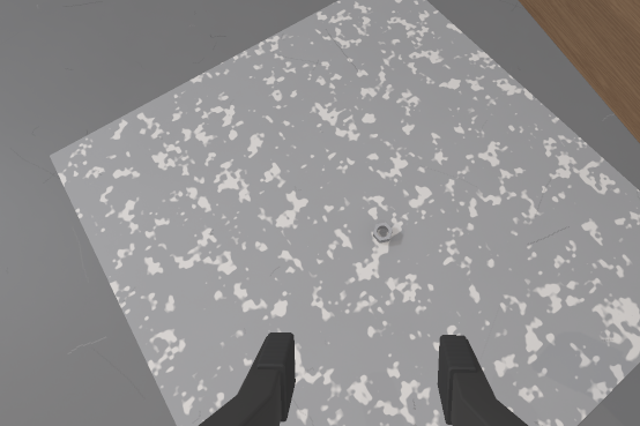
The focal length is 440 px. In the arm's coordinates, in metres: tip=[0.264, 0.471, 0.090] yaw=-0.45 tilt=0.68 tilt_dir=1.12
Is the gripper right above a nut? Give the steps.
Nut: pixel (382, 226)
Where the gripper would land, going straight down: (366, 368)
Error right in the picture ≈ 0.009 m
Error up in the picture ≈ 0.072 m
Picture right, in the arm's axes = (cos(yaw), sin(yaw)) = (cos(-0.45), sin(-0.45)) = (0.900, -0.435)
Picture up, in the arm's axes = (-sin(yaw), cos(yaw)) = (0.435, 0.900)
Move = error right × picture right + error up × picture up = 0.009 × (0.900, -0.435) + 0.072 × (0.435, 0.900) = (0.039, 0.061) m
Target = tip + move = (0.264, 0.471) + (0.039, 0.061) = (0.303, 0.532) m
Length of the move = √(0.039² + 0.061²) = 0.072 m
Lined up (within 0.02 m)? 0.072 ≥ 0.02, so no
